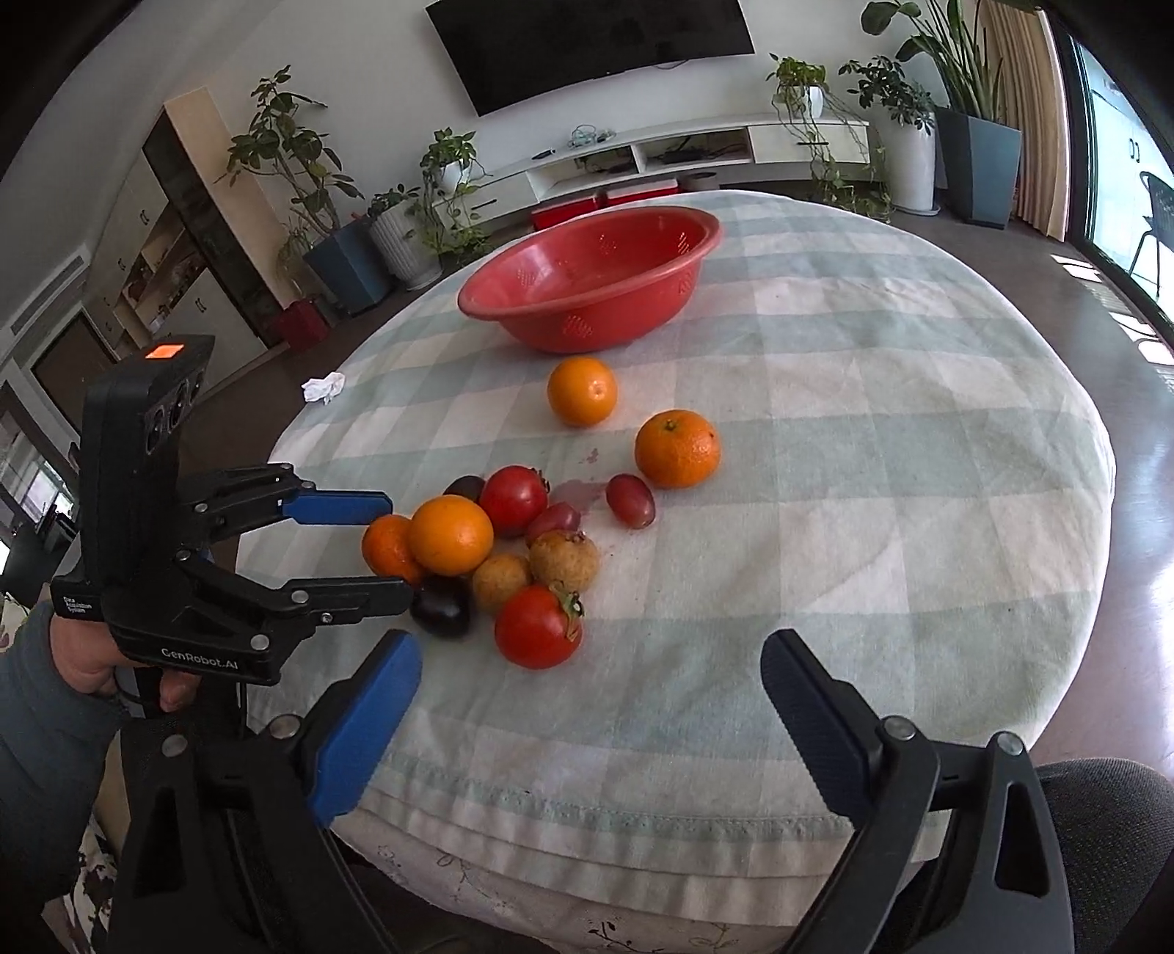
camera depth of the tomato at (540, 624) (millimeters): 155
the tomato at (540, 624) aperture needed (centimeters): 3
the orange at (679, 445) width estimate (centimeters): 4
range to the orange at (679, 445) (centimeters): 19
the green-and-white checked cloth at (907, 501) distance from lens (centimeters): 16
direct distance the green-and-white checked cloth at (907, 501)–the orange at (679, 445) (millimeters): 106
